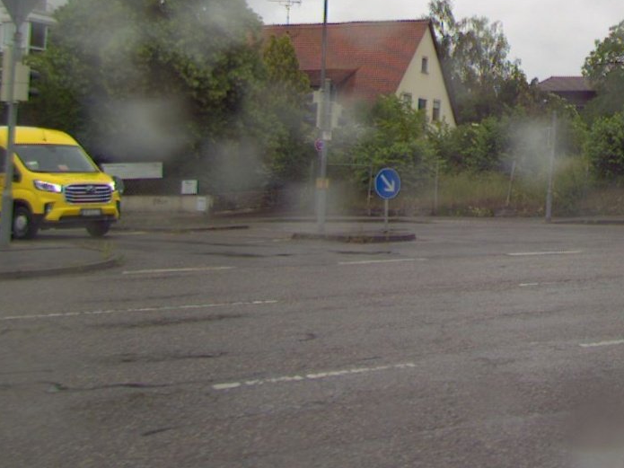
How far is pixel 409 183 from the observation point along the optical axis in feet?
104

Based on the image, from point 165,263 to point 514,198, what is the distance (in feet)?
63.1

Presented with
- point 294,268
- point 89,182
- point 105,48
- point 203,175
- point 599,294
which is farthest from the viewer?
point 203,175

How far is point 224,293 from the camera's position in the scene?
9311 millimetres

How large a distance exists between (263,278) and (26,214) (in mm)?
11180

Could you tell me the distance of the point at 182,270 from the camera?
11193mm

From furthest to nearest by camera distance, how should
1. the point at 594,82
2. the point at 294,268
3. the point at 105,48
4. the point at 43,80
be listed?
the point at 594,82
the point at 43,80
the point at 105,48
the point at 294,268

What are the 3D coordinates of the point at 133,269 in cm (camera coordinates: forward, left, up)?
(1151, 208, -39)

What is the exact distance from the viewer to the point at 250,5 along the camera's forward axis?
36.3 metres

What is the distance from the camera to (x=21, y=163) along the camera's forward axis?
67.4 feet

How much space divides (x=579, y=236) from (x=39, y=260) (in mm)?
8594

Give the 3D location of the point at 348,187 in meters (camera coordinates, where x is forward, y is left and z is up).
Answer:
(32.76, -1.37, 1.63)

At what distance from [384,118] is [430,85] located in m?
18.9

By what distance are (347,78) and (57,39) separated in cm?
2185

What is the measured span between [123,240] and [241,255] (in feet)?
10.0

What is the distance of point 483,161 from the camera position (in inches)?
1307

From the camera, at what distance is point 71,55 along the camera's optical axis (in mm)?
33794

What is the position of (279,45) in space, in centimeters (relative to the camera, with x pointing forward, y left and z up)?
(4952, 172, 998)

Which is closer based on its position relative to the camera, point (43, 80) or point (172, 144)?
point (172, 144)

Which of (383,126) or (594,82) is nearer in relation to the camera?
(383,126)

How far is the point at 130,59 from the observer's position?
108ft

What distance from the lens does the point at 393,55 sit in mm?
52404

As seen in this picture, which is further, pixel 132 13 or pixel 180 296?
pixel 132 13
